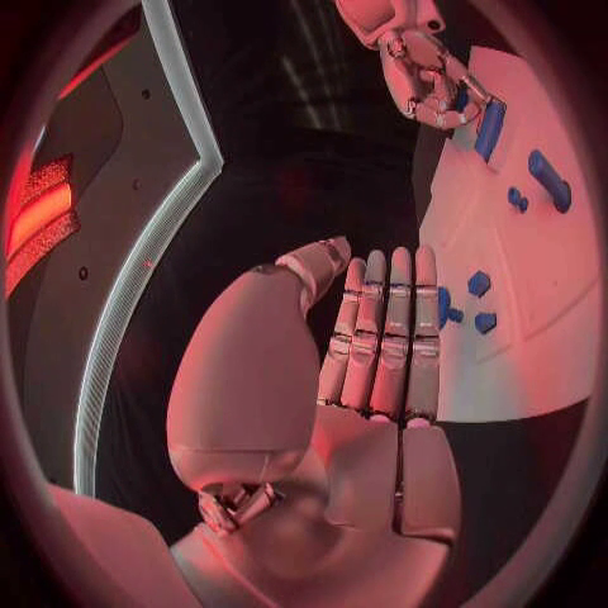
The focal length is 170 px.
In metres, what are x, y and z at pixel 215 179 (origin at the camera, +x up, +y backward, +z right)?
(1.051, -1.463, -0.936)

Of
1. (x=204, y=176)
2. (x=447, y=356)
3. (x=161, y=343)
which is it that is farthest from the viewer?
(x=204, y=176)

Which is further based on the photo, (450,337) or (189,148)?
(189,148)

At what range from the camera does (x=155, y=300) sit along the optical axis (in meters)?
1.105

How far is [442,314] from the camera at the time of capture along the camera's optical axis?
0.680 ft

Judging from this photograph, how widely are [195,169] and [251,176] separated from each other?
72.9cm

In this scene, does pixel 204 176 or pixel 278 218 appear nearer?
pixel 278 218

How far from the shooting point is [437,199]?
0.268 metres

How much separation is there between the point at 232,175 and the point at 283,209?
828 mm

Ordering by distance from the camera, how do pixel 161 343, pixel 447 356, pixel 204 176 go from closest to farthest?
pixel 447 356 → pixel 161 343 → pixel 204 176

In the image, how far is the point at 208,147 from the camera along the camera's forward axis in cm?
135.9

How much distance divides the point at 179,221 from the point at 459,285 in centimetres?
196.4

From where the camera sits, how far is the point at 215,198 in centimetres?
132.5

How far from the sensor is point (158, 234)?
3.937 ft

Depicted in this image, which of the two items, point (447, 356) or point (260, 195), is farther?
point (260, 195)

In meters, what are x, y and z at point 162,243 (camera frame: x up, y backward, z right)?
(0.459, -1.241, -1.345)

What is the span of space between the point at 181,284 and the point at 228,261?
1.460ft

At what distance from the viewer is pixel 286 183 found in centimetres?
112.1

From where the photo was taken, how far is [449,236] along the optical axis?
22.1 cm

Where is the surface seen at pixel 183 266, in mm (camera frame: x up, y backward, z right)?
(240, -1133, -965)

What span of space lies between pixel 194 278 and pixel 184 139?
130.3 cm

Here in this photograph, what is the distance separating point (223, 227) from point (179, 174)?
0.898 m

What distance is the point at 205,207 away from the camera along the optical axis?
4.343 feet
